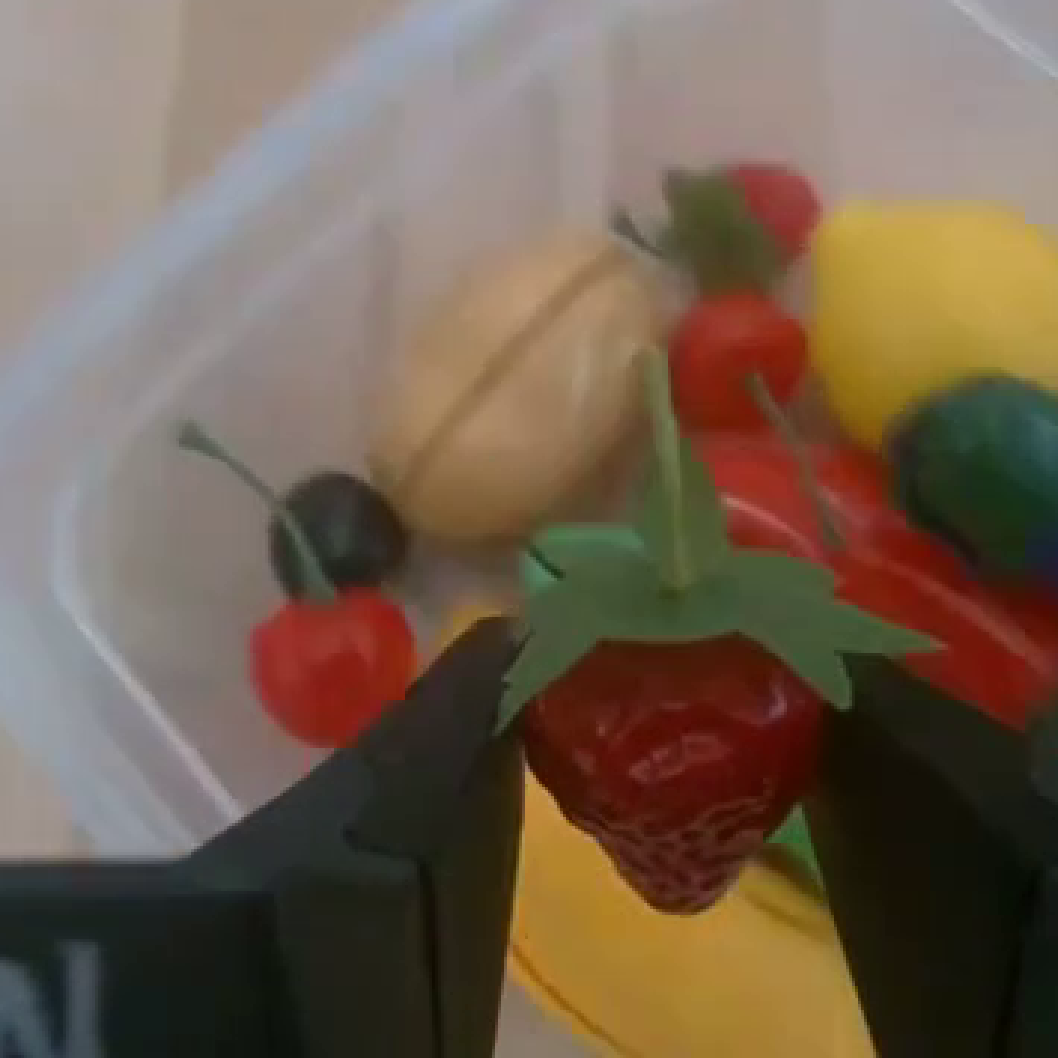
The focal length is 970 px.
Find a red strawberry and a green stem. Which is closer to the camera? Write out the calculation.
Red strawberry: at (672, 734), depth: about 8.3 cm
Green stem: at (195, 436), depth: about 18.9 cm
Depths: 8.3 < 18.9
Answer: red strawberry
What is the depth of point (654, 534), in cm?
9.3
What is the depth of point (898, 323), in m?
0.146
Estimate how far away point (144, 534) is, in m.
0.187
